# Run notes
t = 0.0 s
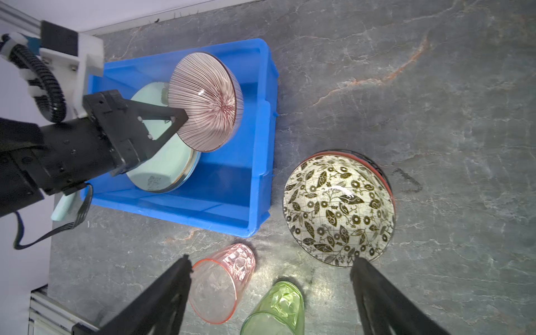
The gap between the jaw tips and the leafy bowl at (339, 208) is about 17.8 cm.
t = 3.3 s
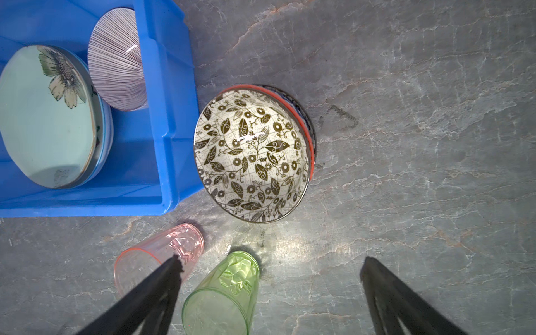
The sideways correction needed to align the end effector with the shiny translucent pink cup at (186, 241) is 12.1 cm left.
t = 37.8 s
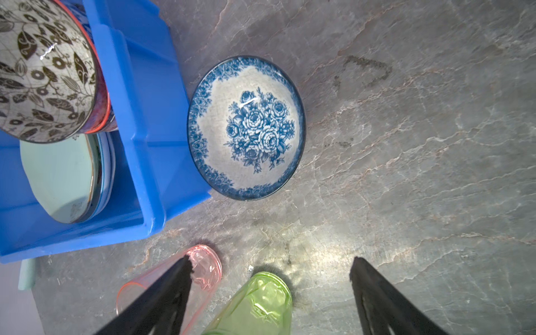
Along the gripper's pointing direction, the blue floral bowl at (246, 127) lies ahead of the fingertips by 14.5 cm.
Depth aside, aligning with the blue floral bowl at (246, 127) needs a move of 2.5 cm left and 2.3 cm up.
